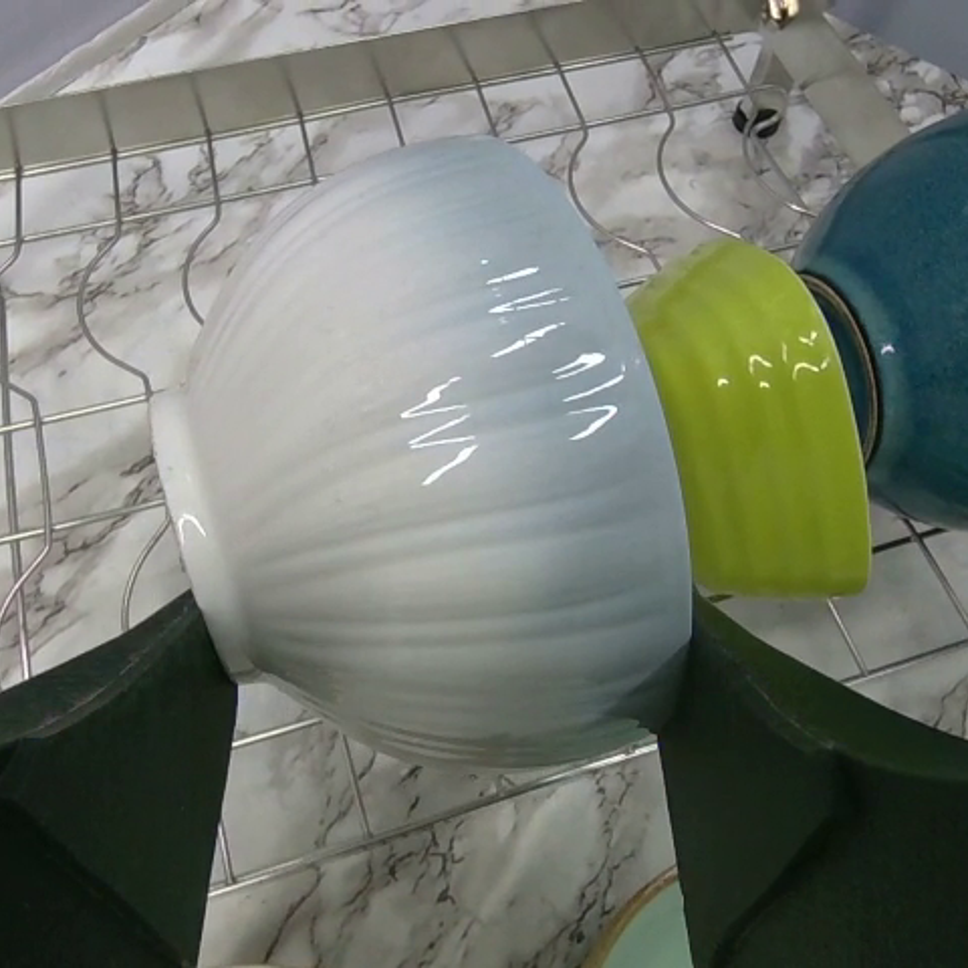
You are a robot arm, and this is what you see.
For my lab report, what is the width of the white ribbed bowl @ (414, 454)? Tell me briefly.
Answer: Side to side, the width of the white ribbed bowl @ (414, 454) is about 7.0cm.
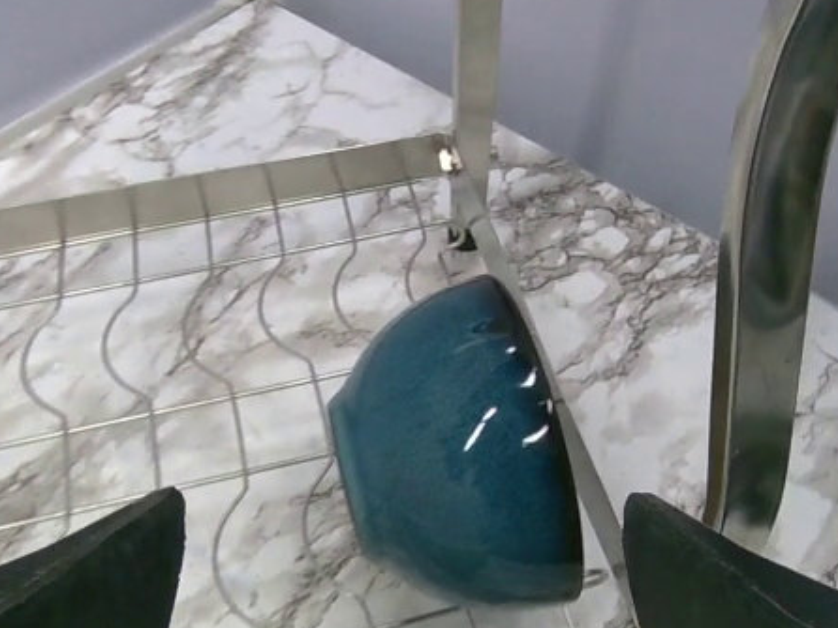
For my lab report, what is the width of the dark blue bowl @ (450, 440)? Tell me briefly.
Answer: Side to side, the width of the dark blue bowl @ (450, 440) is about 7.3cm.
